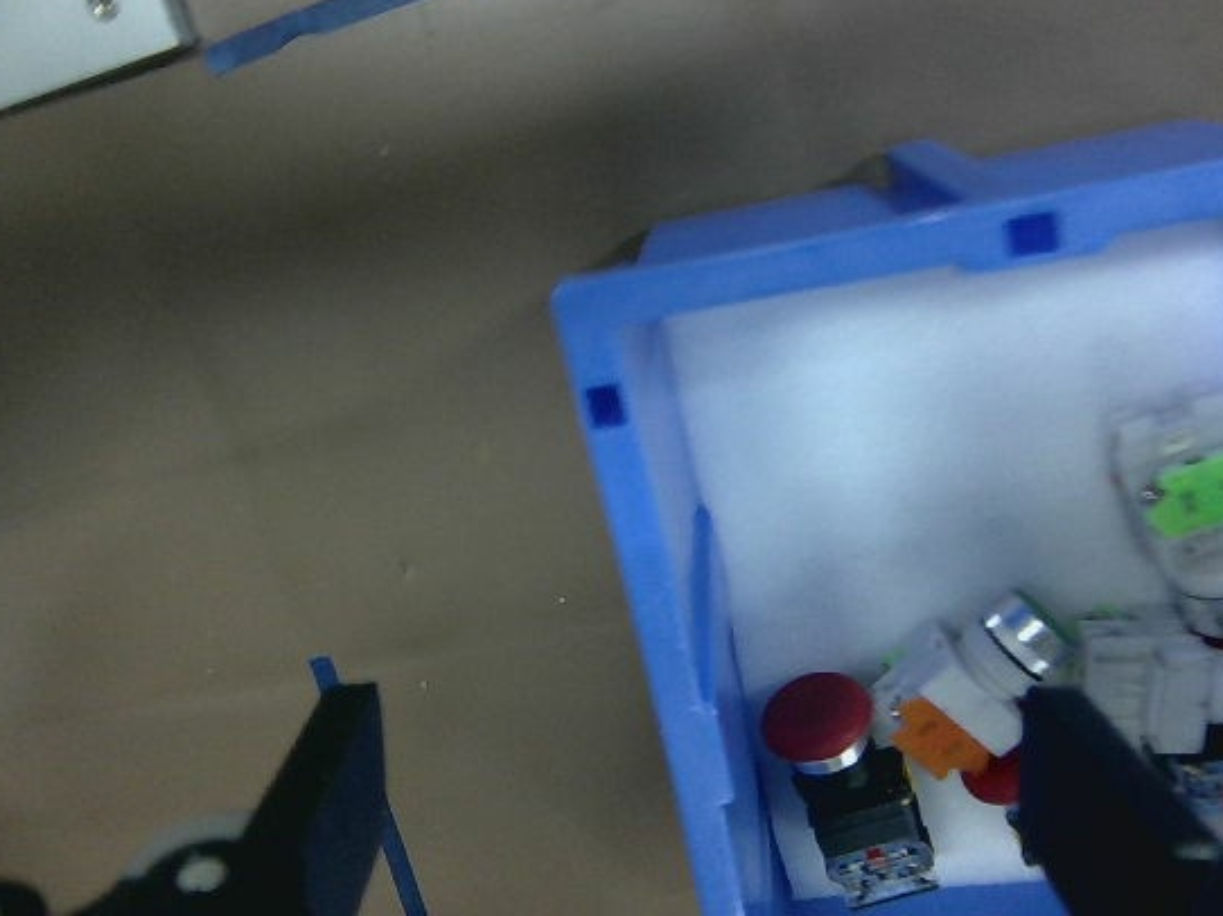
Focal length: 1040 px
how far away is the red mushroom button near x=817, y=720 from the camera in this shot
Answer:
The depth is 34.9 cm.
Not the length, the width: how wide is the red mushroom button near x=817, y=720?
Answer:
It measures about 3.9 cm.
